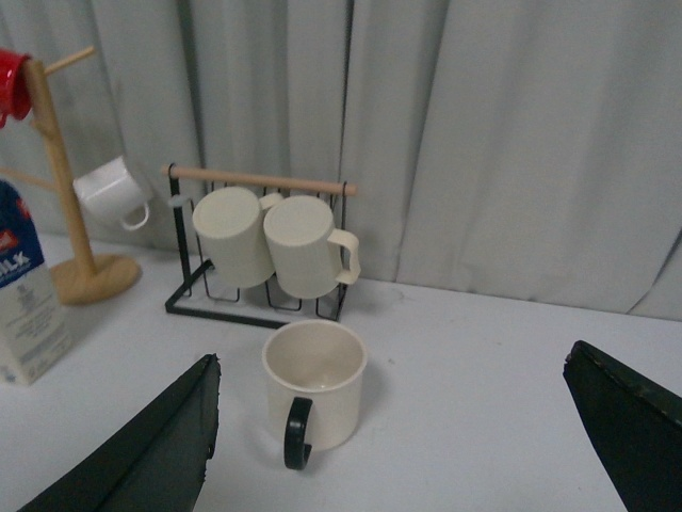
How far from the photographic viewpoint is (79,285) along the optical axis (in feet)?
1.908

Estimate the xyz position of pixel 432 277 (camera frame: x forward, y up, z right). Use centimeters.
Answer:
(62.3, -2.4, 13.3)

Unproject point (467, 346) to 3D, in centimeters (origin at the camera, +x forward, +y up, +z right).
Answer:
(52.2, -10.5, 15.5)

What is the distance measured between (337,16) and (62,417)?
48.8 centimetres

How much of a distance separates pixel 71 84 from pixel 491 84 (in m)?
0.516

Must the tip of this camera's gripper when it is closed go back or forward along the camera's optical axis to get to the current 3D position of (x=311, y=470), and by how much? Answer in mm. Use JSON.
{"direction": "forward", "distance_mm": 270}

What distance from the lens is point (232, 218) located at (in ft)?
1.475

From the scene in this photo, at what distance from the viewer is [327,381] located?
457 millimetres

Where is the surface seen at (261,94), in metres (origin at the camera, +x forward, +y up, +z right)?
(0.510, 0.201, -0.096)

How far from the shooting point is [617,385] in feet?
0.267

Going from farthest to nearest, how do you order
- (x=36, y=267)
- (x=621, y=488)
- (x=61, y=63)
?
(x=61, y=63), (x=36, y=267), (x=621, y=488)

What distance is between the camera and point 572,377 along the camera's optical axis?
0.097m

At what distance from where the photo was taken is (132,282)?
2.007ft

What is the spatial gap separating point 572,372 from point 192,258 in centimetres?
61.0

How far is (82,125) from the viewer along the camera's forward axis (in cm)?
57.0

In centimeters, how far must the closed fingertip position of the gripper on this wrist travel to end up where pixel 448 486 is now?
32.4

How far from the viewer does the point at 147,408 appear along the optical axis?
0.079m

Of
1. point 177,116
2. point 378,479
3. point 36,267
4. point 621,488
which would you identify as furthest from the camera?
point 177,116

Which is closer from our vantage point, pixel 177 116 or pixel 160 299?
pixel 177 116

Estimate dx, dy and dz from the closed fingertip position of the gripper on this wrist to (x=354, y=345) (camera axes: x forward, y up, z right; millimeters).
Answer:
(305, -58, 4)

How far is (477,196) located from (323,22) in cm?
27.0

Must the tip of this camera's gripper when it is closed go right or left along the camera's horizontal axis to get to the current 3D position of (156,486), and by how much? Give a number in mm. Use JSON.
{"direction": "left", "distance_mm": 39}

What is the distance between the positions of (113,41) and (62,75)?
0.316 ft

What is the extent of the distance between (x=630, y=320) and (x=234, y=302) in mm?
543

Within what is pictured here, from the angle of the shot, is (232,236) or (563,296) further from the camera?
(563,296)

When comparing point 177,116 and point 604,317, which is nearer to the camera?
point 177,116

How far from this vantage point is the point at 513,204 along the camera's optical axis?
0.532 meters
